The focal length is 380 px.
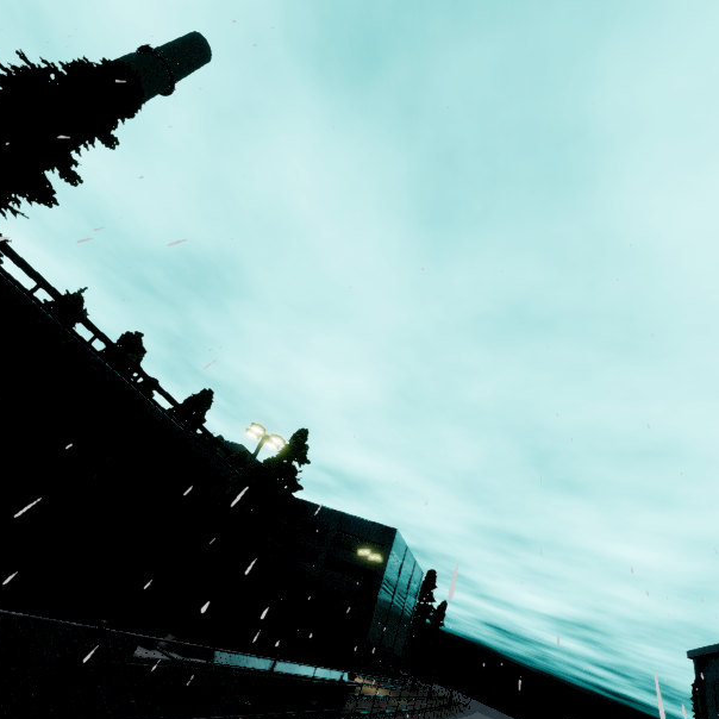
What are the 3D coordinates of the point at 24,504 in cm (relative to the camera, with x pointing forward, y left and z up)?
(492, 431, -190)

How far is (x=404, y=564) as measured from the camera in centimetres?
5396

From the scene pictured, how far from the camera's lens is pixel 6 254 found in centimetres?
481

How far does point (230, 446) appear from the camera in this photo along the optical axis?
4477 centimetres

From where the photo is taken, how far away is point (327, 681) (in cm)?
1392

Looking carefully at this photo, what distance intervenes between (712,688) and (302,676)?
191ft

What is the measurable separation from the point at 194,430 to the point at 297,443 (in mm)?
10371

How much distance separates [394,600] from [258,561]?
5049 centimetres

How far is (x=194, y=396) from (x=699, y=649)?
209ft

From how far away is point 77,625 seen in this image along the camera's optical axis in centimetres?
473

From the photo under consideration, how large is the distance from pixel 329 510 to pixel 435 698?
92.9 feet

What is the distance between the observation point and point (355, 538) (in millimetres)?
49894

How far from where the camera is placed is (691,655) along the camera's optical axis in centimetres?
4581

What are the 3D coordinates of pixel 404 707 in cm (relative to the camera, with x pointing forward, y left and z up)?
(2884, -346, -2696)

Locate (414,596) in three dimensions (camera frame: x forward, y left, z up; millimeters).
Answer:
(63343, -9370, -40396)

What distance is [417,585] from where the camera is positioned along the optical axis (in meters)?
64.0

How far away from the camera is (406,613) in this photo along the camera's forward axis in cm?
5936

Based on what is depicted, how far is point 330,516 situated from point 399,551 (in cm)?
1059
